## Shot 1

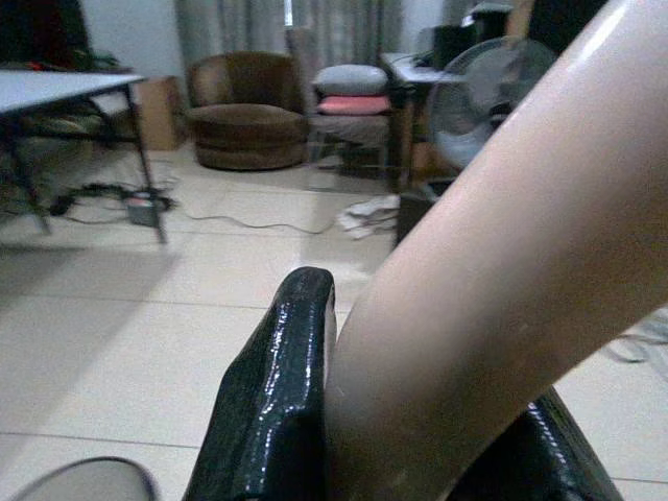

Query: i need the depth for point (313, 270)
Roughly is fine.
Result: 105 millimeters
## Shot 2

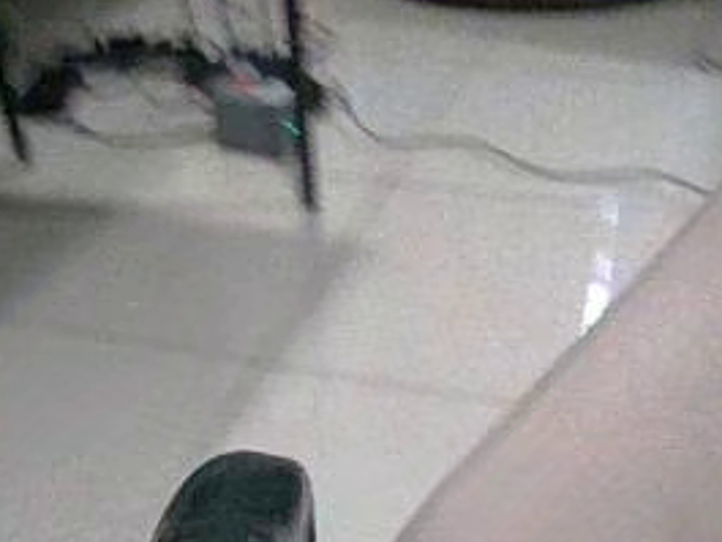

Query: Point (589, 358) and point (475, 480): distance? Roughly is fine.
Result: 10 millimeters
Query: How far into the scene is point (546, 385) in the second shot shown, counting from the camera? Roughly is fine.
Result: 66 millimeters
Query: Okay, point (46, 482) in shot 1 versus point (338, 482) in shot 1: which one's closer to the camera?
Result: point (338, 482) in shot 1
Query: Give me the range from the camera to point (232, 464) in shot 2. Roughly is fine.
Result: 97 millimeters
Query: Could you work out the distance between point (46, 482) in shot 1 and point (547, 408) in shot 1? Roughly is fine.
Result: 756 millimeters
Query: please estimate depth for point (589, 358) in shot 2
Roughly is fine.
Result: 64 millimeters
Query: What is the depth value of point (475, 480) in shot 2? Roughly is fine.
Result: 64 millimeters
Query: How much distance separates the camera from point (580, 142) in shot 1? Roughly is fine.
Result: 55 millimeters
